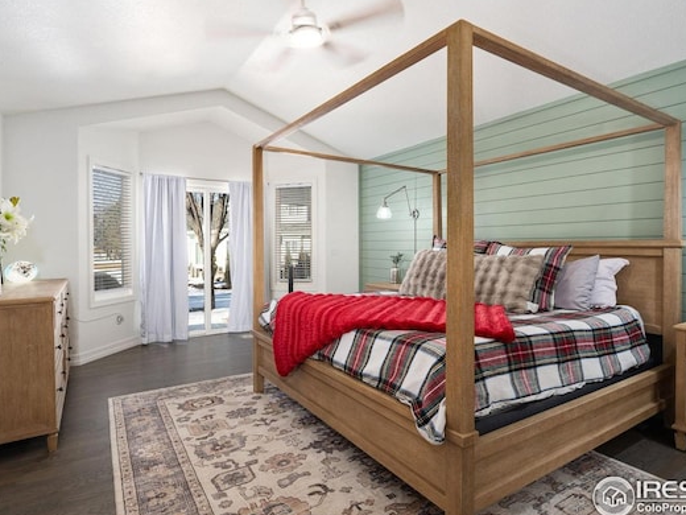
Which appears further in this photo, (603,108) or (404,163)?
(404,163)

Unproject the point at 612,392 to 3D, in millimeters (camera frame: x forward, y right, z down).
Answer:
(2250, 1431, 719)

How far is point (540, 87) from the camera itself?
354 cm

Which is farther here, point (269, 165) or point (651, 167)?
point (269, 165)

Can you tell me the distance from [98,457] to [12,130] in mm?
3382

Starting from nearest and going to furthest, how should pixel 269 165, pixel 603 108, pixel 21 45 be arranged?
pixel 21 45 < pixel 603 108 < pixel 269 165

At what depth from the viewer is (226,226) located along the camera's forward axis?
584 cm

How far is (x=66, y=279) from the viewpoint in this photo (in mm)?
4042

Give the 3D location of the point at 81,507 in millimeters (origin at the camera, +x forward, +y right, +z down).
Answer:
(1833, -1176, 1122)

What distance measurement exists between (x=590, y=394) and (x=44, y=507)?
8.74 ft

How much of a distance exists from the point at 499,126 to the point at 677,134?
5.13 ft

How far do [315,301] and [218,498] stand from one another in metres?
1.30

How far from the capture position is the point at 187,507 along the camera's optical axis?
6.04 ft

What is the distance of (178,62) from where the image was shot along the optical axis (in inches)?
147

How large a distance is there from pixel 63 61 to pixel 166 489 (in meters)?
3.14

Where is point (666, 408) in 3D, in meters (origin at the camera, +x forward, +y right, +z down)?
(2.70, 2.06, 0.96)

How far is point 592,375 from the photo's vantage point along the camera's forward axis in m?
2.24

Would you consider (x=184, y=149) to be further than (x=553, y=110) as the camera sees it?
Yes

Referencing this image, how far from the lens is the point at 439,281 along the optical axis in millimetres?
3326

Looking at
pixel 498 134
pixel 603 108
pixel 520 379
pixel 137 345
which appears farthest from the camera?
pixel 137 345

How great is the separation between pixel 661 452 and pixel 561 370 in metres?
0.99

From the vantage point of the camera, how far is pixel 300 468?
7.17 feet

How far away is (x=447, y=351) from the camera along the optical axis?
1618 mm
